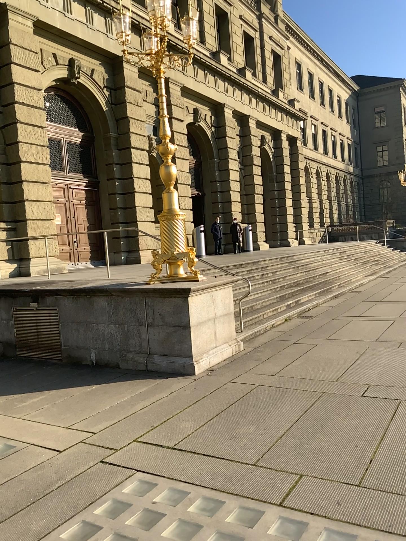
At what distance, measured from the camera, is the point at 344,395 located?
438cm

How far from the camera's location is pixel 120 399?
4.86 meters

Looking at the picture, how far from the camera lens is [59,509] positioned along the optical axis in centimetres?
285

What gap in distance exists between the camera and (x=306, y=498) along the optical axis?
2.75 meters

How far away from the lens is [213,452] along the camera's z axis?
3449 millimetres

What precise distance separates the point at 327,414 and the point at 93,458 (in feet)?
6.66

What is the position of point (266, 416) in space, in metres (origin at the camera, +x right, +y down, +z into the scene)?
(0.58, 1.37, 4.05)

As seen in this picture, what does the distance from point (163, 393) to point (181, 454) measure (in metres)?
1.52

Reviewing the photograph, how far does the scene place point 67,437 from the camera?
12.9 ft

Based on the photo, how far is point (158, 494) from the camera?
2.94 metres

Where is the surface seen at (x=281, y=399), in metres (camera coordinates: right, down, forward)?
(0.78, 1.33, 4.43)

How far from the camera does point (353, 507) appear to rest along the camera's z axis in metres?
2.62

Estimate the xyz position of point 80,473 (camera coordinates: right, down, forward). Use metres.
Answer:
(-0.89, 1.53, 3.30)

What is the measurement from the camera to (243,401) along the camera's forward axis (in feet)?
14.7
